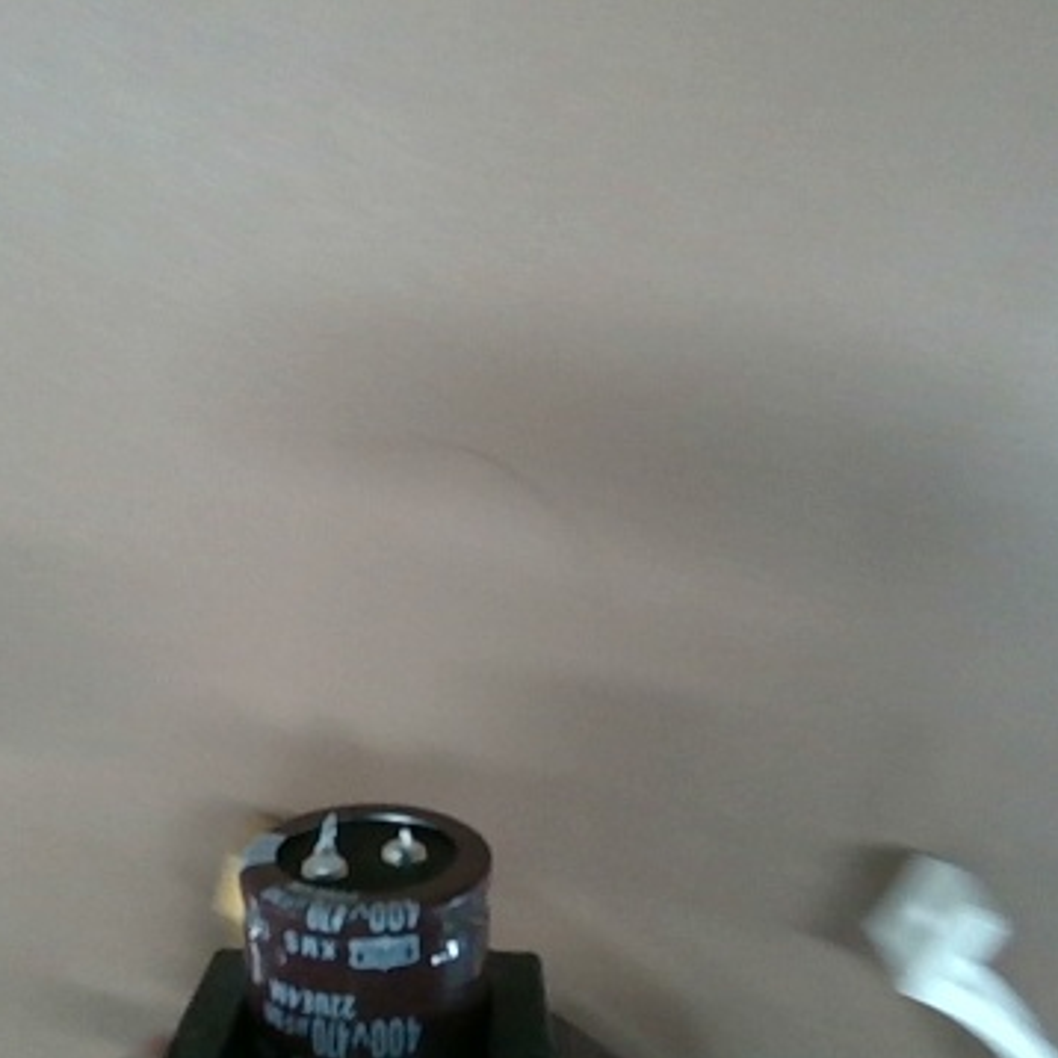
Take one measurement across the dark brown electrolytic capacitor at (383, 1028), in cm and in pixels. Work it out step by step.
True size ≈ 2.8 cm
Edges: (258, 1028), (489, 1028)
Size in pixels = 489 - 258 = 231 px
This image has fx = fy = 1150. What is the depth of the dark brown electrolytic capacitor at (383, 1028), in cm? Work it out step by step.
Distance from the camera = focal length × true size / size in pixels = 1150 × 2.8 / 231 = 13.9 cm
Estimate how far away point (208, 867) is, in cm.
27.6
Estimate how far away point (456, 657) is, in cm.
26.1
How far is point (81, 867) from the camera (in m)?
0.28
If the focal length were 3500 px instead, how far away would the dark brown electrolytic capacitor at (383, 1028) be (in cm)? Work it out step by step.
Distance from the camera = focal length × true size / size in pixels = 3500 × 2.8 / 231 = 42.4 cm
